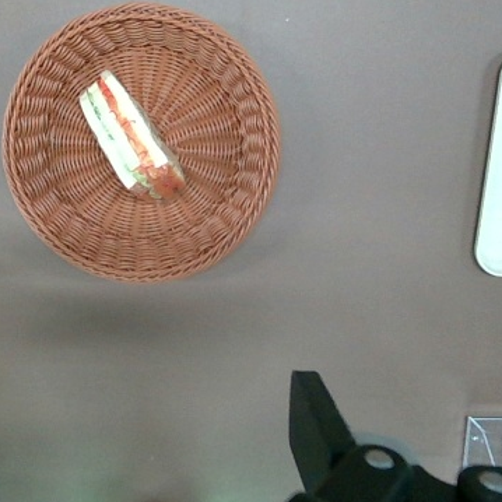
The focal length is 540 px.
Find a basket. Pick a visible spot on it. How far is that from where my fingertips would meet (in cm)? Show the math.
Where the fingertips would meet: at (135, 379), depth ~ 16.3 cm
Basket: at (62, 214), depth ~ 61.4 cm
Forward = object depth - fingertip depth = 61.4 - 16.3 = 45.1 cm
Right of the fingertips ~ -11.6 cm
Down from the fingertips ~ -4.2 cm
Straight-line distance = sqrt(forward**2 + right**2 + down**2) = sqrt(45.1**2 + (-11.6)**2 + (-4.2)**2) = 46.8 cm
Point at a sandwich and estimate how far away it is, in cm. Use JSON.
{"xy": [132, 136], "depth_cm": 51.8}
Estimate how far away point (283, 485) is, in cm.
70.3
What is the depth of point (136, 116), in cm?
52.9
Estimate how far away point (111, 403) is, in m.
0.685
